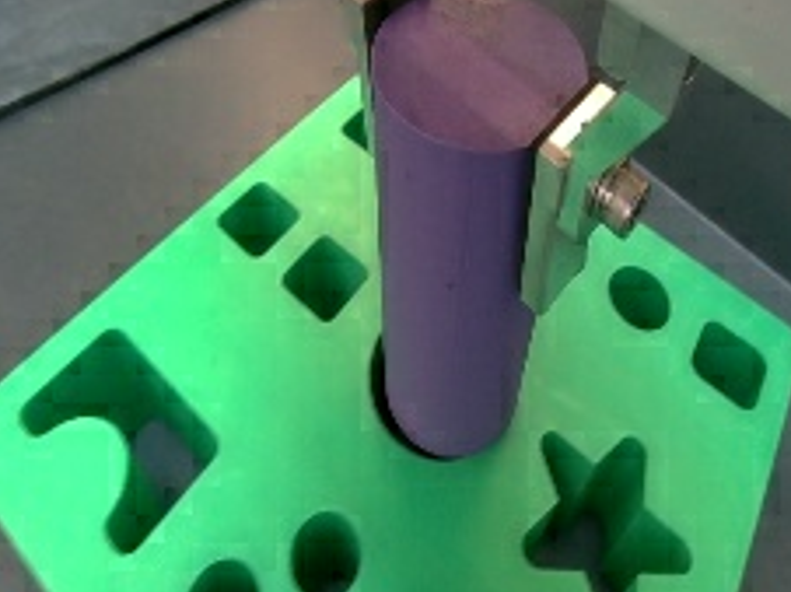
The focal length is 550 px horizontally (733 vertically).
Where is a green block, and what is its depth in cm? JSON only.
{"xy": [183, 576], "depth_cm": 16.3}
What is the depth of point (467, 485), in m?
0.184
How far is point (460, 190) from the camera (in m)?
0.116
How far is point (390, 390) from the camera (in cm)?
17.8
